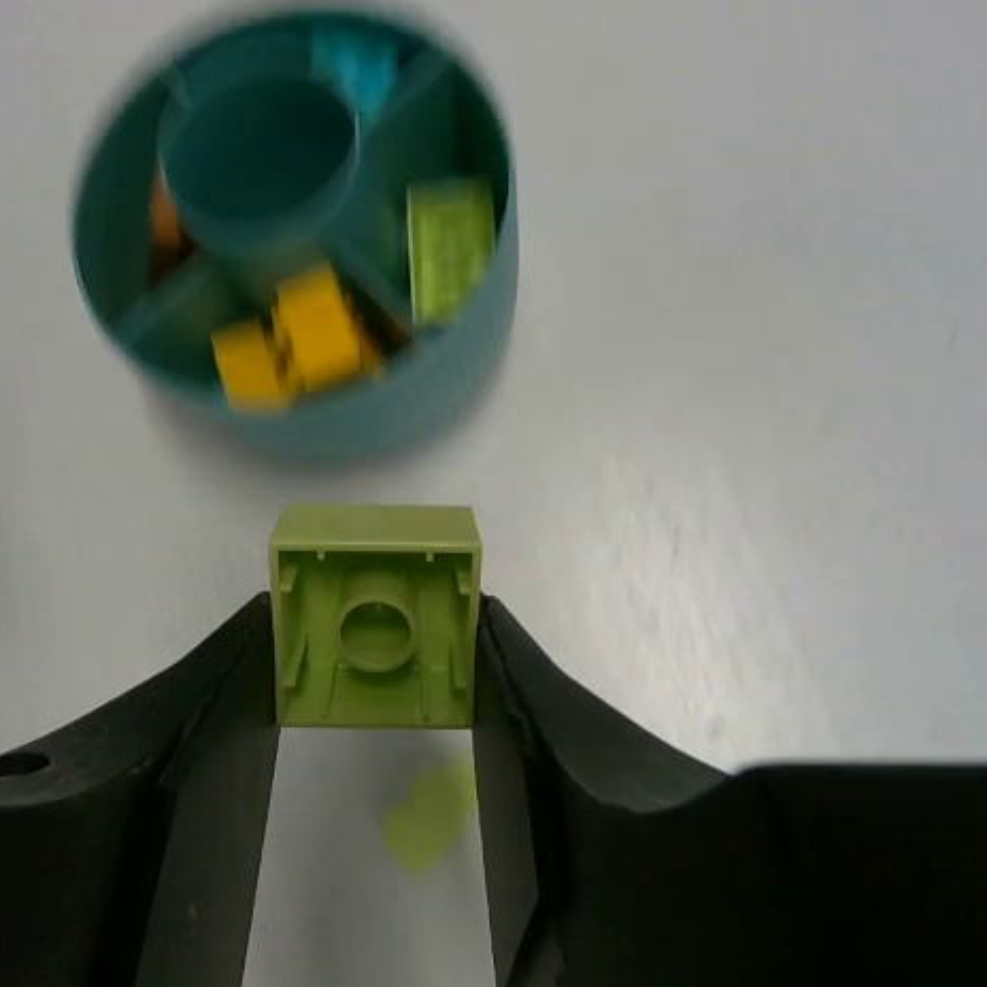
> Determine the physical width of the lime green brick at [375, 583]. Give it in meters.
0.031
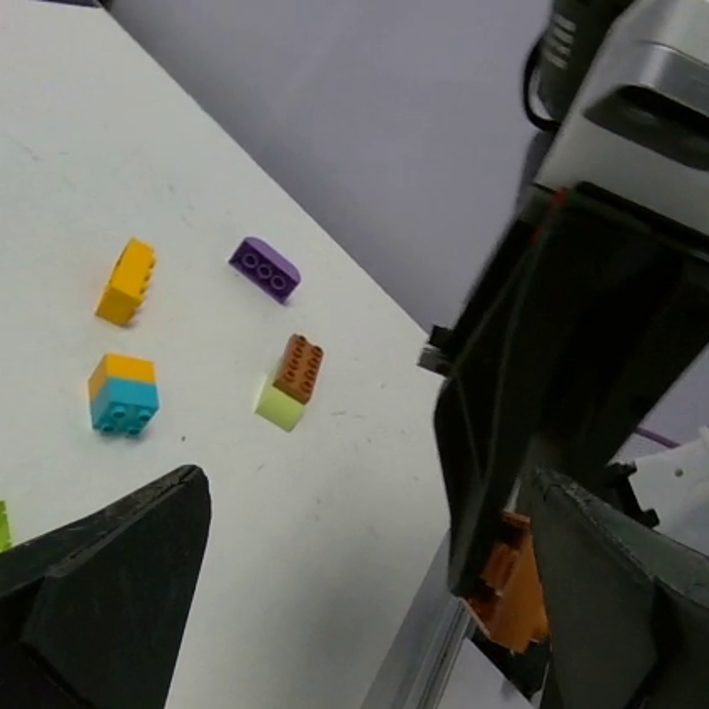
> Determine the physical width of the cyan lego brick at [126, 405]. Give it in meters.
0.041
